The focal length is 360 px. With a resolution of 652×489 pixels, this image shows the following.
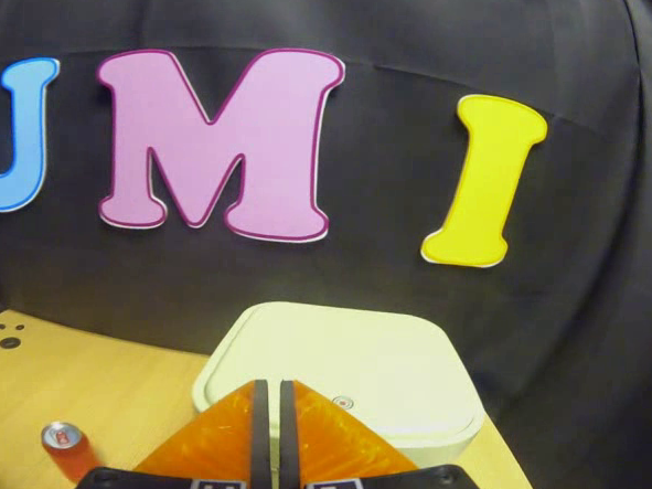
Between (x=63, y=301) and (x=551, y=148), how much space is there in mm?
967

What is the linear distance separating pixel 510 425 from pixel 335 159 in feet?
2.594

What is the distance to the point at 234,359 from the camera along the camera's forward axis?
0.247 meters

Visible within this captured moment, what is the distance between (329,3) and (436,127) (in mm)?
242

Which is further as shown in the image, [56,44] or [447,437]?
[56,44]

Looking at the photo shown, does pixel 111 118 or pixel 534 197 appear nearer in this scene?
pixel 111 118

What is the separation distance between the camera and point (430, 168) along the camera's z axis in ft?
1.564

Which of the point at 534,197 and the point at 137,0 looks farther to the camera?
the point at 534,197

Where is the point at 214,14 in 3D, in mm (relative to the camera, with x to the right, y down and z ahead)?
(-137, -354, 371)

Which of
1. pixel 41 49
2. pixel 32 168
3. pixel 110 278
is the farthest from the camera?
pixel 110 278

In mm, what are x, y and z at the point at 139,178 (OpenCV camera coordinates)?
(-268, -110, 461)

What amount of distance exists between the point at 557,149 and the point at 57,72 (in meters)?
0.795

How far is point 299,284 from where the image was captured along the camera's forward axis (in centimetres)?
55.1

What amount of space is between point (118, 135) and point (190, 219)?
0.181m

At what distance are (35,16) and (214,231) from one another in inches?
21.00

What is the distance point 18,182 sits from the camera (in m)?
0.427

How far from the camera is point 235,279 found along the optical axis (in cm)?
54.8

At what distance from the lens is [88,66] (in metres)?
0.375

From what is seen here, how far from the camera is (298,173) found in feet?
1.547

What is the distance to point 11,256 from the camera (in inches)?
20.27

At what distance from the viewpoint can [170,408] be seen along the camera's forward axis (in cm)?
49.6

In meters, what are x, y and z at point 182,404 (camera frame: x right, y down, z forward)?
(-0.231, 0.313, 0.514)

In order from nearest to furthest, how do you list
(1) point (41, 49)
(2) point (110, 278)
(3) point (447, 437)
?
(3) point (447, 437) < (1) point (41, 49) < (2) point (110, 278)
